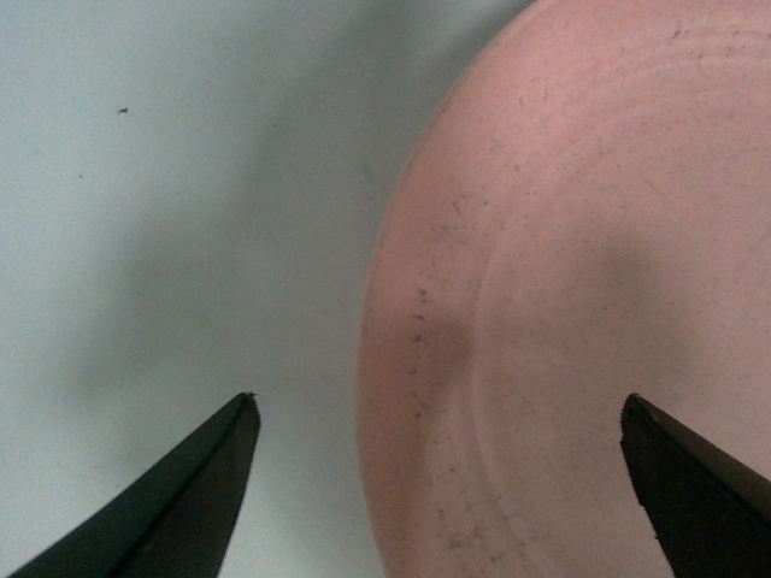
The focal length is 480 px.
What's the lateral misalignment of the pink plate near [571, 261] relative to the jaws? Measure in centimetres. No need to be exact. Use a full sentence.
The left-right offset of the pink plate near [571, 261] with respect to the end effector is 4 cm right.

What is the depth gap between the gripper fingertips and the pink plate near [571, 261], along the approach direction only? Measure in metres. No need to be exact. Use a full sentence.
The fingertips would draw even with the pink plate near [571, 261] after a forward move of 0.04 m.

